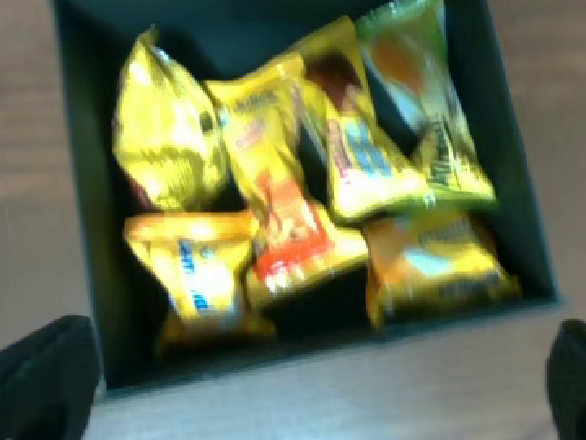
(1) Side offset from my fingertips to the yellow crinkly snack packet seen at (191, 246) in millimeters? Leave out the unit. Count right as positive.
Solution: -61
(2) What depth would a depth sensor at the camera report for the yellow crinkly snack packet seen at (191, 246) in millimeters? Leave out the unit.
Solution: 253
(3) Still short of the crinkled yellow foil packet seen at (170, 150) after the jaws advance 100 mm straight ahead?
Solution: Yes.
(4) Which way should I jog the tool to line it up with the crinkled yellow foil packet seen at (170, 150), left or right?
Solution: left
